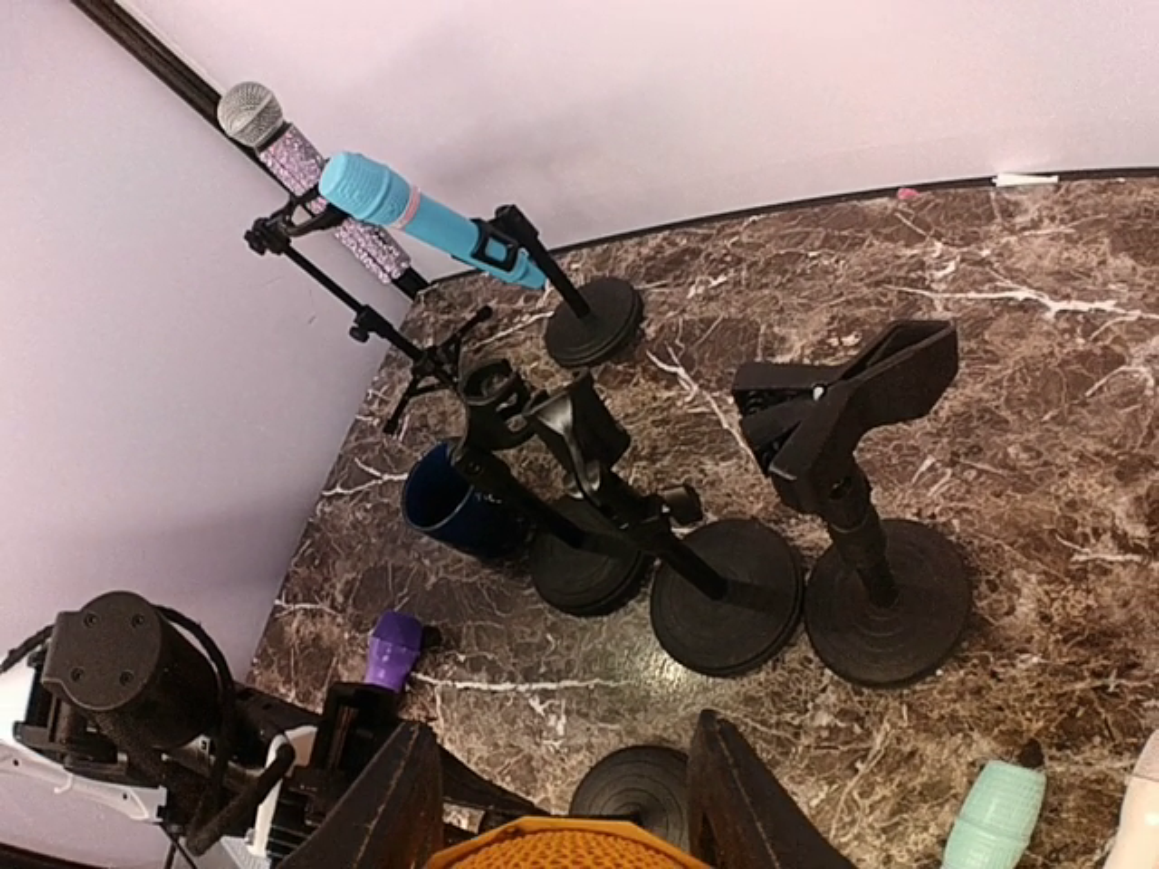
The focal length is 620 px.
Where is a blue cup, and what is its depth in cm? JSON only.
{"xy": [453, 520], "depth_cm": 48.9}
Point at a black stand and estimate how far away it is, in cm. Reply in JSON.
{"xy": [888, 601], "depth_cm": 32.4}
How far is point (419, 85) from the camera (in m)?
0.603
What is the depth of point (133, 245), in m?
0.626
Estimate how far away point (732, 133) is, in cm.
54.2
